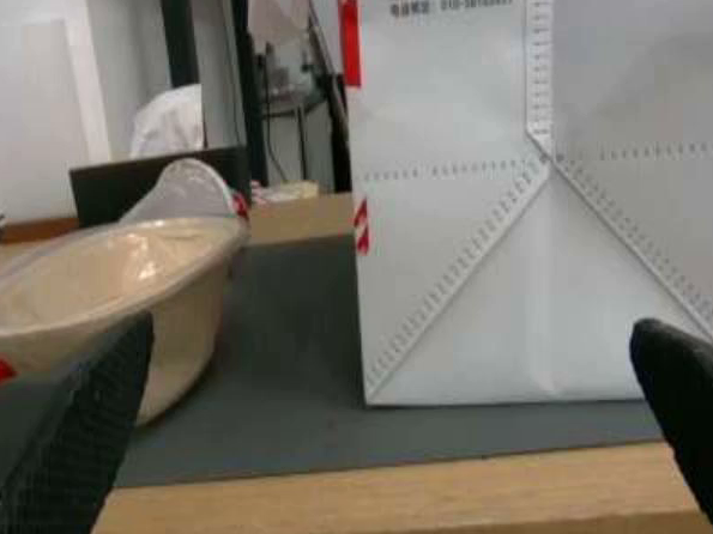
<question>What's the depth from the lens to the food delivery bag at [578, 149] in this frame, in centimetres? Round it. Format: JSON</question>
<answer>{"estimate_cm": 27}</answer>
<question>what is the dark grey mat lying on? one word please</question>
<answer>table</answer>
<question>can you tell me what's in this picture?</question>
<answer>a silvery-white bag with stitched-looking seams and a beige bowl wrapped in plastic sit on a dark grey mat on a wooden table, with black gripper fingers at the edges.</answer>
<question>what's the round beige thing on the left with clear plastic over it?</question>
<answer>a plastic-wrapped bowl</answer>
